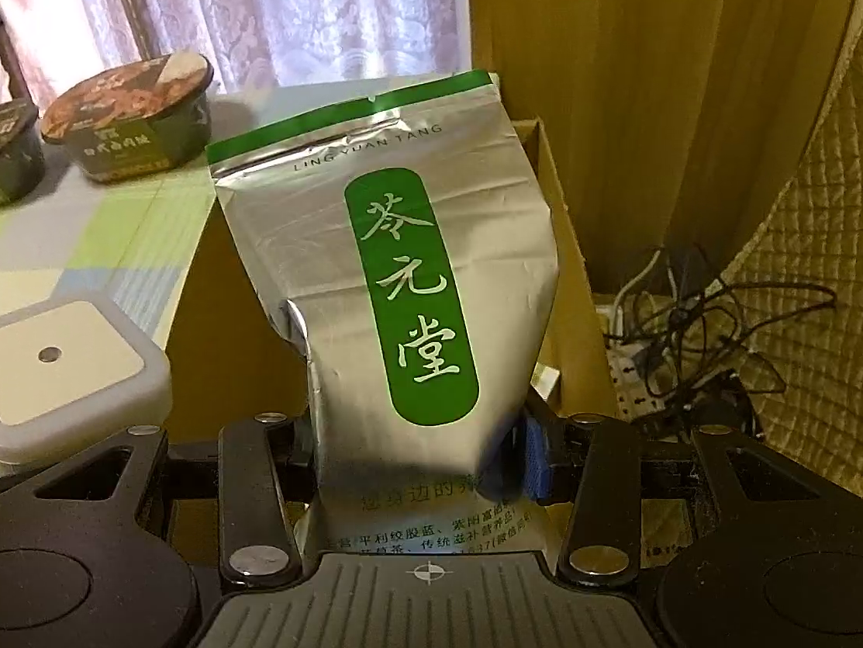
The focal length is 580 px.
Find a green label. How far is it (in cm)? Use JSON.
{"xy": [427, 355], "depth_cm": 10.6}
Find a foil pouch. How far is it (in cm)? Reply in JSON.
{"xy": [392, 233], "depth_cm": 11.7}
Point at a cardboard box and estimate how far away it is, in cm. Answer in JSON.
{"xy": [233, 369], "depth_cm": 34.3}
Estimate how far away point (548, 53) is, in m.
0.636
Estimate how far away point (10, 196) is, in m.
0.573
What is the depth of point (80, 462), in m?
0.072
